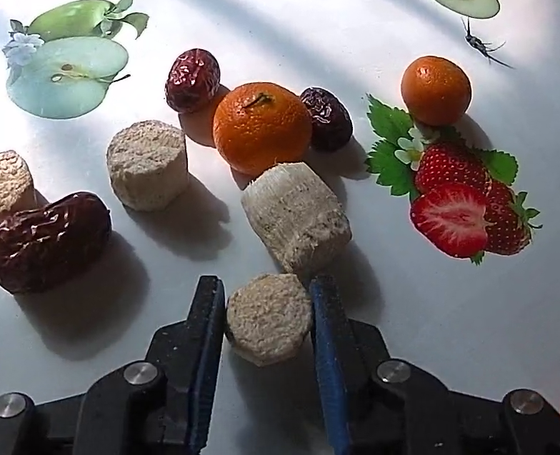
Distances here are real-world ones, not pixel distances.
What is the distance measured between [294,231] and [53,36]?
0.526 feet

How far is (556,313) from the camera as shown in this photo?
0.15 m

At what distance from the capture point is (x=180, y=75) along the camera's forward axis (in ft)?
0.52

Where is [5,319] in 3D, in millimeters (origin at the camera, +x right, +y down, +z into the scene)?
(-89, 33, 121)

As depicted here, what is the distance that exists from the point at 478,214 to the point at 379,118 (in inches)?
2.38

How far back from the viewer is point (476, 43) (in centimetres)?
23.0

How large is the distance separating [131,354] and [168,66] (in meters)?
0.13

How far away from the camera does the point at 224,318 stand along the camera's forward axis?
0.12 meters

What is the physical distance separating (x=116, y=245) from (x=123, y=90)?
0.240ft

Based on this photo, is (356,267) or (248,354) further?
(356,267)

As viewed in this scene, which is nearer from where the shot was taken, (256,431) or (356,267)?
(256,431)

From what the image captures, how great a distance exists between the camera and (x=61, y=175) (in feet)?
0.49

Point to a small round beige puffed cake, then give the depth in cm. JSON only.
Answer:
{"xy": [267, 317], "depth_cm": 11.2}

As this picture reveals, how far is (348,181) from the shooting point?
0.17 m

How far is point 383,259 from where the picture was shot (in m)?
0.15

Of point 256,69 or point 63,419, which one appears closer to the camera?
point 63,419

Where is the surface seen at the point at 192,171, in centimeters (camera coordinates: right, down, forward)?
(-3.2, -2.0, 16.0)

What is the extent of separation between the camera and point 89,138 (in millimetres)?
159
